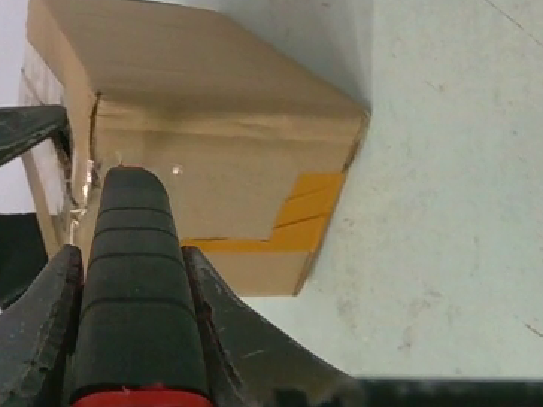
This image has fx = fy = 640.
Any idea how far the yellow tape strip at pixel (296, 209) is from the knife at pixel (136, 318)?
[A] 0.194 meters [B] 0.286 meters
[A] 0.194 meters
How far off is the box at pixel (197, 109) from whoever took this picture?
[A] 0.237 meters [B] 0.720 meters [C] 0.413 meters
[A] 0.237 meters
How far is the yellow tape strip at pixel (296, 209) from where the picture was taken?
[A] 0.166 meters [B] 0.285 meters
[B] 0.285 meters
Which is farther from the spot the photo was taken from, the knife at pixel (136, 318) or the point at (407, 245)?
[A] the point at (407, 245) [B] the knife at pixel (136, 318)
[A] the point at (407, 245)
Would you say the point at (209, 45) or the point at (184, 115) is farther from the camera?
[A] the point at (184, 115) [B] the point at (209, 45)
[B] the point at (209, 45)
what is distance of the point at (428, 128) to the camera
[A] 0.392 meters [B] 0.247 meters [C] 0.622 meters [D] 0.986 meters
[B] 0.247 meters
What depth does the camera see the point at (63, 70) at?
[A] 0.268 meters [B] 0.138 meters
[A] 0.268 meters
